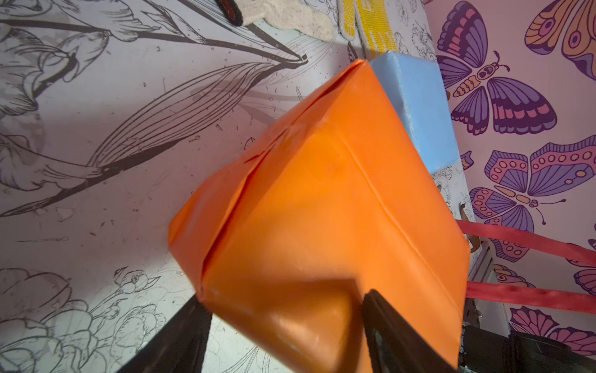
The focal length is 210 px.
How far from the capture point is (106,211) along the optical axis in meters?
0.13

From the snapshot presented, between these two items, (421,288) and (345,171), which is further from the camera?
(421,288)

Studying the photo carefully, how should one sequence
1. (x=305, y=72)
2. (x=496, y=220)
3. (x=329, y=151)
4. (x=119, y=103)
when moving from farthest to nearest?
(x=496, y=220) > (x=305, y=72) > (x=119, y=103) > (x=329, y=151)

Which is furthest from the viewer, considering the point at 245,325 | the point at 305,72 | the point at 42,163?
the point at 305,72

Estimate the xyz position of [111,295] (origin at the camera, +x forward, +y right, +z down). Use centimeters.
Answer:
(12.9, -11.0, 6.5)

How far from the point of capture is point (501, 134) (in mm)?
493

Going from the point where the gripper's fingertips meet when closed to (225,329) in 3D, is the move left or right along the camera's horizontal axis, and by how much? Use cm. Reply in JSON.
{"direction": "left", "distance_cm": 4.9}

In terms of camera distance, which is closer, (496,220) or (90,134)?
(90,134)

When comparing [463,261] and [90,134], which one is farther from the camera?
[463,261]

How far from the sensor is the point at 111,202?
13.5 cm

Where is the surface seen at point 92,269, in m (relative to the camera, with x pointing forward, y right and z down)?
(0.126, -0.119, 0.049)

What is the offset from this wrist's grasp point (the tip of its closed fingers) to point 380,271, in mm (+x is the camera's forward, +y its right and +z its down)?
(8, 45, -9)

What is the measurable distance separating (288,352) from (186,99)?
174 mm

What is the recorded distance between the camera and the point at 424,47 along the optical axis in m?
0.48

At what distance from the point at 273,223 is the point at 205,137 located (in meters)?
0.13

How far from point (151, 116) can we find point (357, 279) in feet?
0.56

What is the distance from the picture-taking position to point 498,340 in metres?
0.33

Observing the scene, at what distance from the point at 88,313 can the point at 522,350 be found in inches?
19.80

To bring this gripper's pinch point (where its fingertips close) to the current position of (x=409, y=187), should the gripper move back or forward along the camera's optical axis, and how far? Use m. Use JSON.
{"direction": "forward", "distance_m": 0.037}

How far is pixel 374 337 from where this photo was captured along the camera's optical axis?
0.274 feet

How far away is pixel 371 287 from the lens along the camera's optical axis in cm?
9.8

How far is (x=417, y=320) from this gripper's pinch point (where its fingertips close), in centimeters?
7.8

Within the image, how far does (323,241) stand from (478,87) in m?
0.66

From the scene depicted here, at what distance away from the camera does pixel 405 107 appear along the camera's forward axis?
0.22 m

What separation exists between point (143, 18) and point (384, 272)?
0.23 m

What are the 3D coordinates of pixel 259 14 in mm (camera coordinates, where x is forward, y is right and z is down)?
(214, -30, -162)

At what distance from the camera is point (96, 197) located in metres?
0.13
